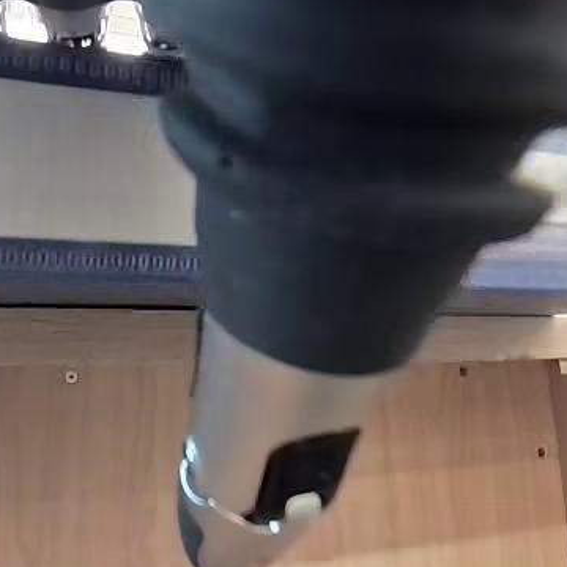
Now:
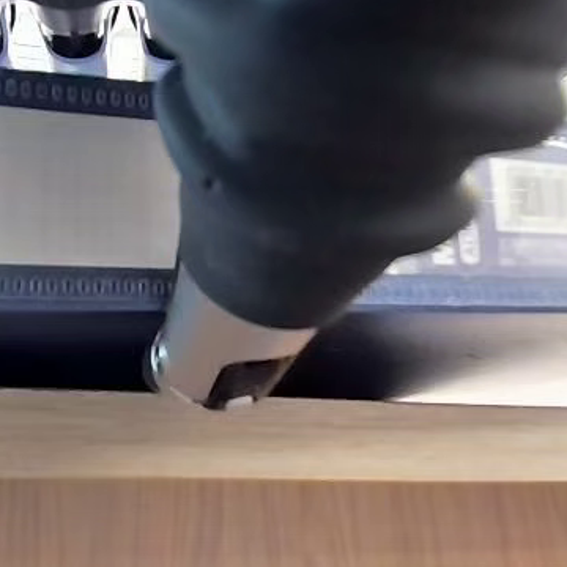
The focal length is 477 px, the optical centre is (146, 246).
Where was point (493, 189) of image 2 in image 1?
hidden
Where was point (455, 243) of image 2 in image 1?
hidden
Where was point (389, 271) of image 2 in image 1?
hidden
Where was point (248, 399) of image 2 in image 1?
on the gripper
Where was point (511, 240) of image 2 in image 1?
hidden
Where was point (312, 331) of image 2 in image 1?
on the gripper
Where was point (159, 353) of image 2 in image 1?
on the gripper
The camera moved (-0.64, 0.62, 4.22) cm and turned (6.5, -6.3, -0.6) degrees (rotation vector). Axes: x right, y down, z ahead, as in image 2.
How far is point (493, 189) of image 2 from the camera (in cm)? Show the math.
Match in image 1: hidden, so can't triangulate
Estimated depth ≈ 11.2 cm
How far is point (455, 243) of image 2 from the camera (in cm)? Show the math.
Match in image 1: hidden, so can't triangulate
Estimated depth ≈ 10.9 cm
